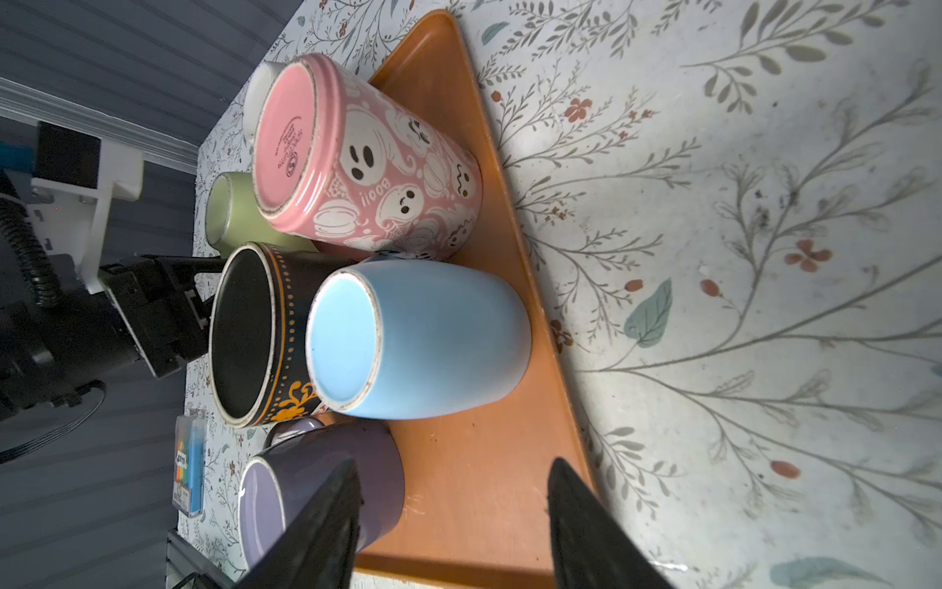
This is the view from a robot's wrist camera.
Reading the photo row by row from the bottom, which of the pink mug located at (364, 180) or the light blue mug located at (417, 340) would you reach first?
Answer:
the light blue mug
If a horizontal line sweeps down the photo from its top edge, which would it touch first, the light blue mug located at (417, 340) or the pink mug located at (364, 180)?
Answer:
the pink mug
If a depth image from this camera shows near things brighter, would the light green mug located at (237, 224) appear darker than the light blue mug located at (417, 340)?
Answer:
yes
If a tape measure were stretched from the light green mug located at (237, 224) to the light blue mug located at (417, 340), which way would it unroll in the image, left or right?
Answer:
right
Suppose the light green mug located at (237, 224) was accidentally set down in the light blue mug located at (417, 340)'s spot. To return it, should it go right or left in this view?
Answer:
left
